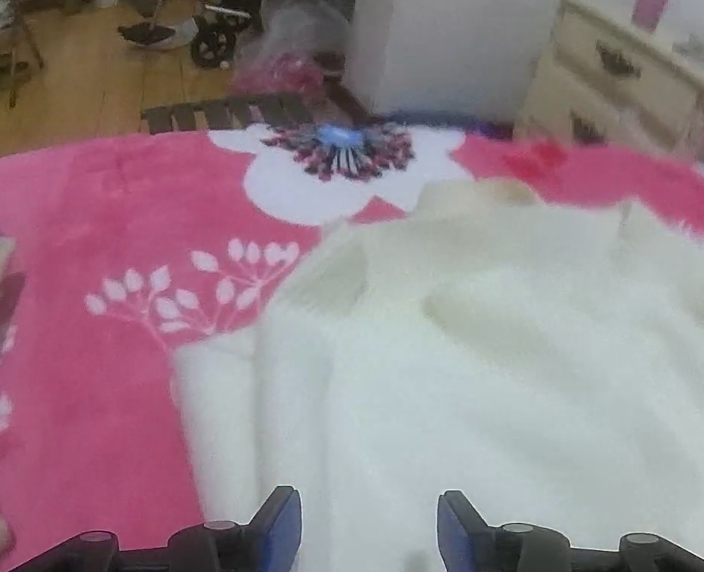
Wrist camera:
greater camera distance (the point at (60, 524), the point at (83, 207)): the point at (83, 207)
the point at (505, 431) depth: 23 centimetres
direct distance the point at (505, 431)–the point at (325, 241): 13 centimetres
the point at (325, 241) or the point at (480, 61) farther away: the point at (480, 61)
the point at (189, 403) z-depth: 23 centimetres
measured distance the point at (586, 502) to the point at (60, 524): 23 centimetres
